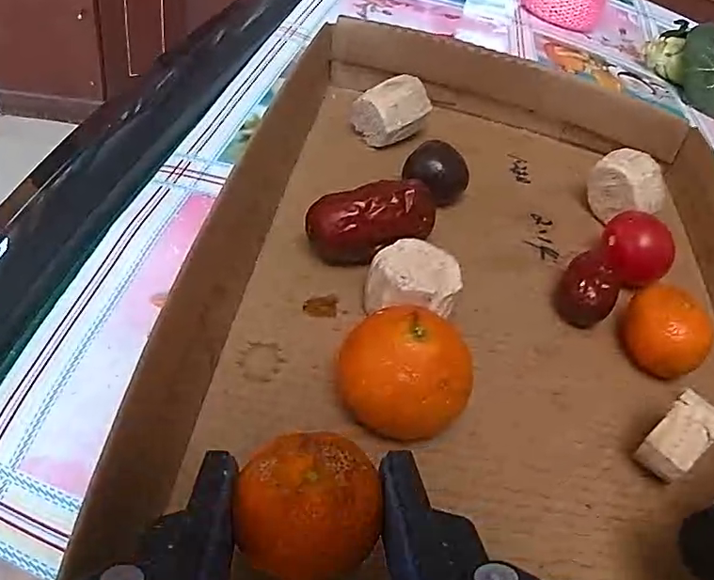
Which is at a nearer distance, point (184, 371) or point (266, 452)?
point (266, 452)

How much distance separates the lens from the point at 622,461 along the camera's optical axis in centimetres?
16.2

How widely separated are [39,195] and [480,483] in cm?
19.0

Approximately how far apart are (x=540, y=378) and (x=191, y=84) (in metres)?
0.216

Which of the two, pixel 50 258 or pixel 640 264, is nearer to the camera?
pixel 50 258

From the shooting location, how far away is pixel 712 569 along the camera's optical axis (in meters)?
0.104

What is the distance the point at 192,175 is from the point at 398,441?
13.8 cm

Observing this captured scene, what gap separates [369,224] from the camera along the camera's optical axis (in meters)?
0.184

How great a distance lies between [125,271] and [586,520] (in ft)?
0.546

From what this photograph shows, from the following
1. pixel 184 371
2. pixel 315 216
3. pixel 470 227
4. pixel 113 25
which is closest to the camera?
pixel 184 371

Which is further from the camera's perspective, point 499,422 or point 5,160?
point 5,160

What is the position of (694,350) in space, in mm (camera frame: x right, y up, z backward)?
(116, -19, -173)

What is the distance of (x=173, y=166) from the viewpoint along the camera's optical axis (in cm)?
22.8

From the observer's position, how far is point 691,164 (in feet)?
0.877

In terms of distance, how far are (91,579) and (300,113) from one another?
0.680 ft

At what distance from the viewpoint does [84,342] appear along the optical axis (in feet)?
0.536

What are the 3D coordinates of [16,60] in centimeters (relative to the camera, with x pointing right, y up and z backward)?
(-96.0, 67.7, -135.8)

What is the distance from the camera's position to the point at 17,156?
1372 mm

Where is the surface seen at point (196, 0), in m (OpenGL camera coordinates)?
(-0.407, 0.768, -1.343)

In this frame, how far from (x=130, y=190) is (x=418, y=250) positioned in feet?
0.381

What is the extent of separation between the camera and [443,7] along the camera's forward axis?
421 millimetres

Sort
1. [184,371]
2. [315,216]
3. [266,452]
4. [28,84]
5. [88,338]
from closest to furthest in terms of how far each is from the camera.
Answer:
[266,452] < [184,371] < [88,338] < [315,216] < [28,84]

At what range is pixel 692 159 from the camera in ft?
0.872
